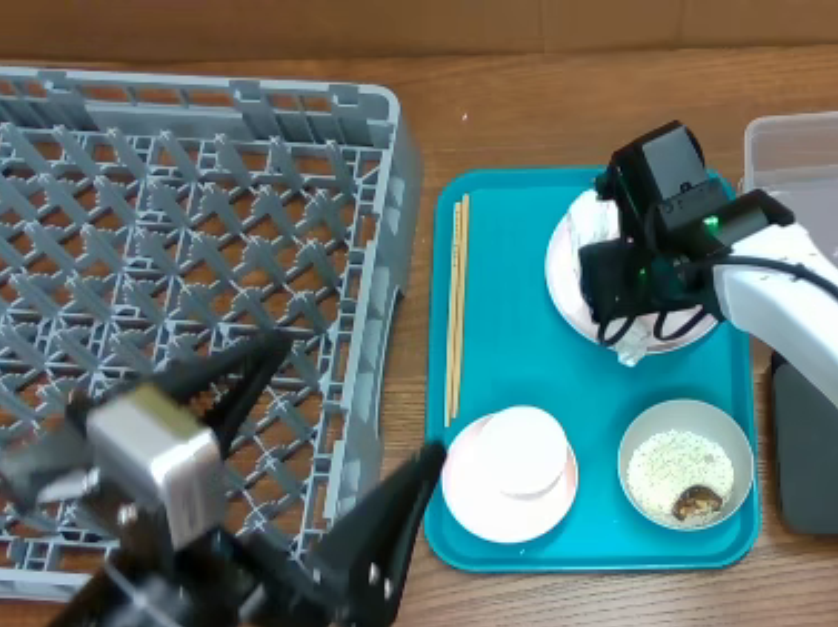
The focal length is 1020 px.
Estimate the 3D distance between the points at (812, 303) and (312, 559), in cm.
34.5
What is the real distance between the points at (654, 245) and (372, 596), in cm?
45.3
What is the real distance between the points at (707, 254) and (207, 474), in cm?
34.1
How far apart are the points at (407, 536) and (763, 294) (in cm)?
30.0
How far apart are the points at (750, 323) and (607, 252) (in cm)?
21.1
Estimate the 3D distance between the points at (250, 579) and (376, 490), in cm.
5.8
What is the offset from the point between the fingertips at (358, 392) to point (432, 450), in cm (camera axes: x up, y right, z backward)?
-2.4, 3.6, 2.9
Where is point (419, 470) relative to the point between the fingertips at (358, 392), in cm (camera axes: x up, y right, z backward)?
-3.2, 3.1, 3.3
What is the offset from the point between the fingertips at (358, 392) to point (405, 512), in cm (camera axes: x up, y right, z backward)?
-5.0, 2.4, 2.3
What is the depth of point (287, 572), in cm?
42.7
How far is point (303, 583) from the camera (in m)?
0.423
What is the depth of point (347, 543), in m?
0.381
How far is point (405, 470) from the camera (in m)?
0.409
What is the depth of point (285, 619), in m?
0.413
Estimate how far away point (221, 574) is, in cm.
37.9
